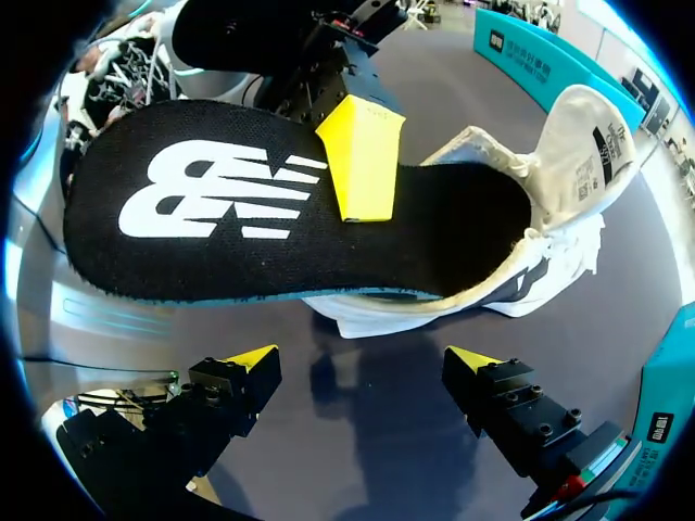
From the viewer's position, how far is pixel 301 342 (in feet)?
0.649

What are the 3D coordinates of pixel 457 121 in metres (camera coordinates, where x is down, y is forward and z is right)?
(-0.202, 0.249, 0.131)

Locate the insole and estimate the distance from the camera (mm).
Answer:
[216,233], 44 mm

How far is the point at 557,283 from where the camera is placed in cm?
13.6

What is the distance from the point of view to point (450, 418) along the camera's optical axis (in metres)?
0.157

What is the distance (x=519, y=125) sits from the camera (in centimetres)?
23.6

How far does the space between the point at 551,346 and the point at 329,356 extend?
0.705 ft

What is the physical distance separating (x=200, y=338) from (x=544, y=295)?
0.358m

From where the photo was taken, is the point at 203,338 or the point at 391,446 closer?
the point at 391,446

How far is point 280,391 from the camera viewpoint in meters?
0.186

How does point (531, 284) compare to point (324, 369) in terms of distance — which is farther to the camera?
point (324, 369)

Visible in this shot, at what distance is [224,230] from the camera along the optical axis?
46 millimetres

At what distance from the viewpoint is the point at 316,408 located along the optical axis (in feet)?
0.581

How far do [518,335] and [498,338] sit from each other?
22 millimetres

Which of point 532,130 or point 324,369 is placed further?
point 532,130

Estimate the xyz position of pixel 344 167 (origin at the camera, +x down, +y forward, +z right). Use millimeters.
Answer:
(-30, 64, -5)

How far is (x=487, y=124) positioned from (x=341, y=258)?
32.3 centimetres

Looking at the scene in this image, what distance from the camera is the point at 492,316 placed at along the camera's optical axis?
177mm
